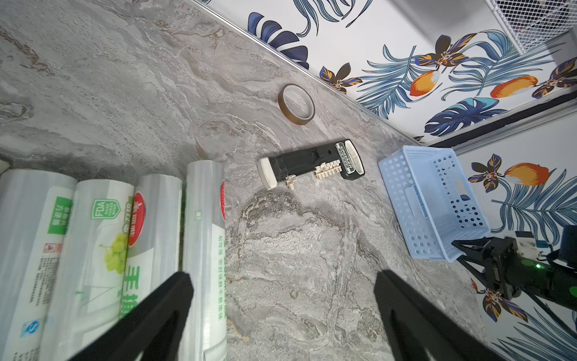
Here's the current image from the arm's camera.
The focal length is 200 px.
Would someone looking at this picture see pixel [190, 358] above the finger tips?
no
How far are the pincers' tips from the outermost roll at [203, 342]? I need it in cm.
16.9 centimeters
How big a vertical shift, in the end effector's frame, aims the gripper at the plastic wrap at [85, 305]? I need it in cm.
8.1 centimeters down
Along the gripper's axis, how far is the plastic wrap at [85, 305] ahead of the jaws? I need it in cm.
4.0 centimeters
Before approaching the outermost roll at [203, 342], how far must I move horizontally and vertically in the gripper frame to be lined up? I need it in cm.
8.0 centimeters left, 14.3 centimeters down
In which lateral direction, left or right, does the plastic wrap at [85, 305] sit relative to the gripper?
left
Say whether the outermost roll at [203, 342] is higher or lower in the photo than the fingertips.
lower
